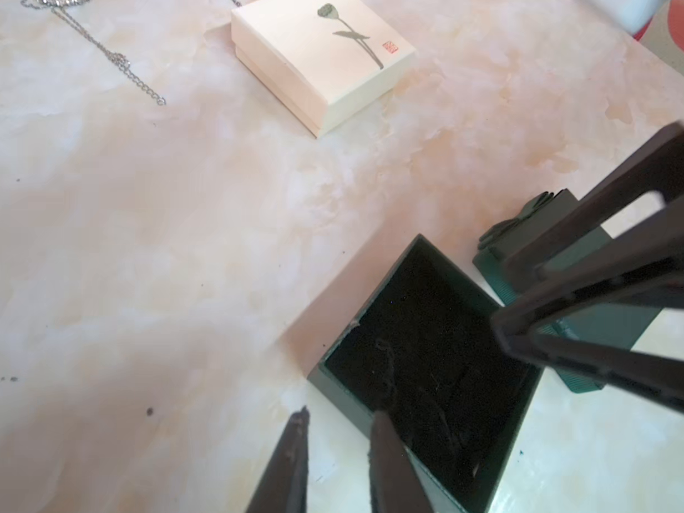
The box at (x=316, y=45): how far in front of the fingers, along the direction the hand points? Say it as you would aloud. nineteen centimetres
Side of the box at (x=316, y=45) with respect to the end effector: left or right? left
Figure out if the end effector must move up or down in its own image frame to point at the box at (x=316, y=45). up
